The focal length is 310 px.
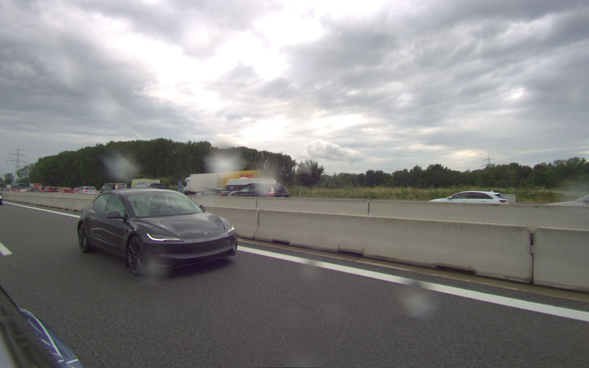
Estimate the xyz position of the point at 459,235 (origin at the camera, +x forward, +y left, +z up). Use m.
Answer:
(5.20, -2.87, -0.87)

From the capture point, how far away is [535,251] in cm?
455

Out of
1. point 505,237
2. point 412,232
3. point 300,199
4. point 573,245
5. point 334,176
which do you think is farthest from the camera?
point 334,176

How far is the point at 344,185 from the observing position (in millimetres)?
69481

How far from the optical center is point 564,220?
7.58m

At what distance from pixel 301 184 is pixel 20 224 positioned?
200ft

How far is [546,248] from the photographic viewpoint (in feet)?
14.6

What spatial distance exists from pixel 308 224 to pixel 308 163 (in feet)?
212

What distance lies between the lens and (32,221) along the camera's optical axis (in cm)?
1410

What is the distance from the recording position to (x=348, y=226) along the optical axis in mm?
6605

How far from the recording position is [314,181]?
69910mm

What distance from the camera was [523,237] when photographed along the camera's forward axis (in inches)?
183

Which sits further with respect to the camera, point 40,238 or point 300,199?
point 300,199

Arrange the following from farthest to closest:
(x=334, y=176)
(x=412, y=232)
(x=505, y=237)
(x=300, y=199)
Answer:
1. (x=334, y=176)
2. (x=300, y=199)
3. (x=412, y=232)
4. (x=505, y=237)

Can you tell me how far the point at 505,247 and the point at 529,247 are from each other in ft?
1.02

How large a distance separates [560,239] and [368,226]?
9.69 feet

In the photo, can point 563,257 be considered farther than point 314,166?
No

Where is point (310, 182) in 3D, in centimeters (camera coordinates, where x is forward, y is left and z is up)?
(7024, -475, 17)

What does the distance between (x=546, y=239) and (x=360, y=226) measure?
9.83 feet

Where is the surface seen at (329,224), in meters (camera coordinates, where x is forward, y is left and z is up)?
(6.92, -0.90, -0.92)

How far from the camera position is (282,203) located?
13.9 meters

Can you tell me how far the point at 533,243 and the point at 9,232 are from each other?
1430 centimetres

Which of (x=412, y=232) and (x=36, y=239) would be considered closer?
(x=412, y=232)
